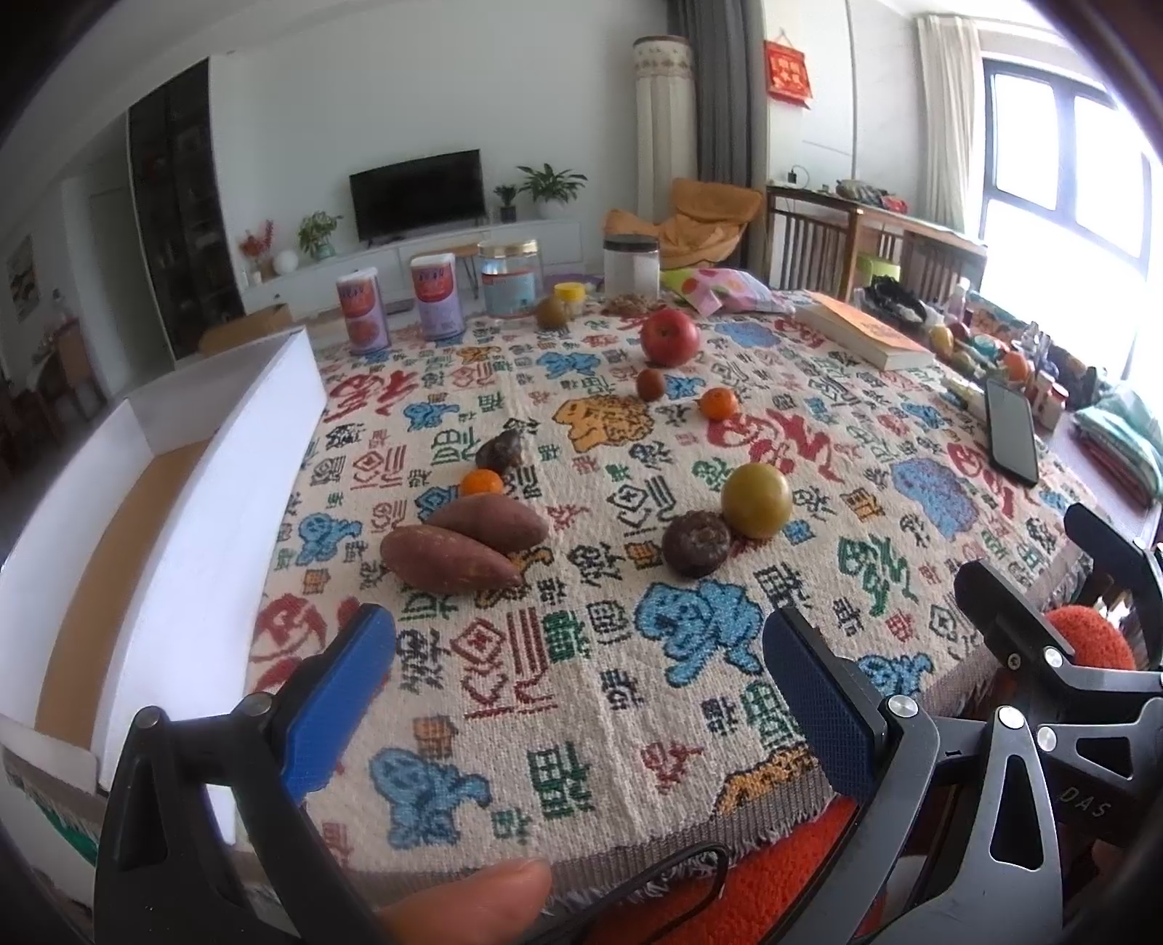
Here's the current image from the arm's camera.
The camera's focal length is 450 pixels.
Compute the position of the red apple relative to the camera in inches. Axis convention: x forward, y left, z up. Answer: (18.3, -4.0, 6.3)
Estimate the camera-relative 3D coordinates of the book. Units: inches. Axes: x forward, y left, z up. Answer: (20.1, -16.2, 8.0)
